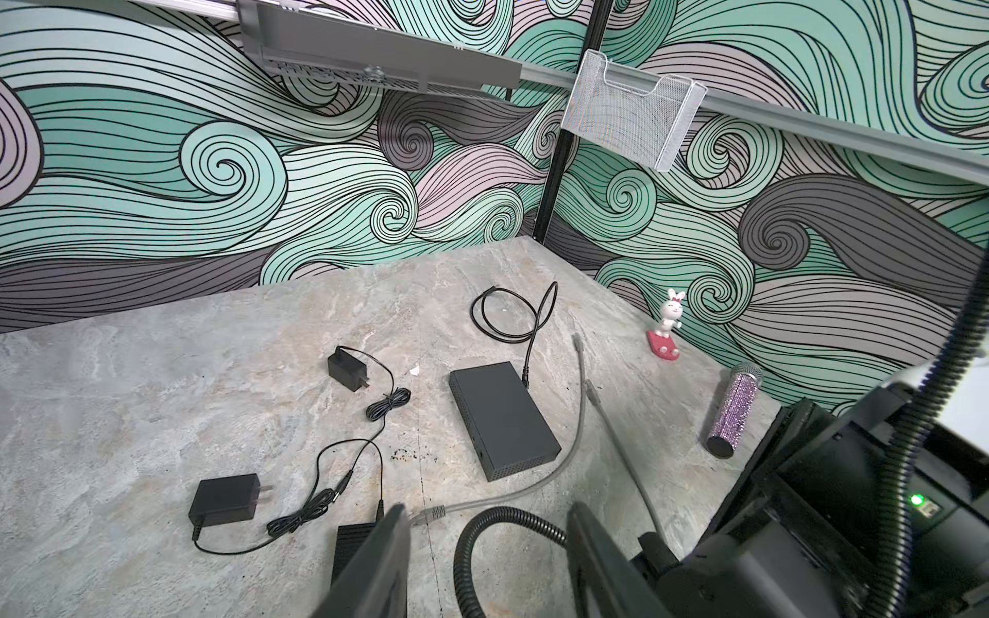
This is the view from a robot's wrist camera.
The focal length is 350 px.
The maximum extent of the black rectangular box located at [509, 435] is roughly 6.2 inches.
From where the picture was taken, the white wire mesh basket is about 28.0 inches away.
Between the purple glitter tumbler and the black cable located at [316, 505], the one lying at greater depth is the purple glitter tumbler.
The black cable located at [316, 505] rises 0.8 inches from the table.
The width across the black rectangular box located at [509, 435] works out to 4.1 inches.
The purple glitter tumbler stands 1.8 inches high.
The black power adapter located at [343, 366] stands 1.4 inches high.
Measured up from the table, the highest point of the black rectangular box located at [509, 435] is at 1.1 inches.
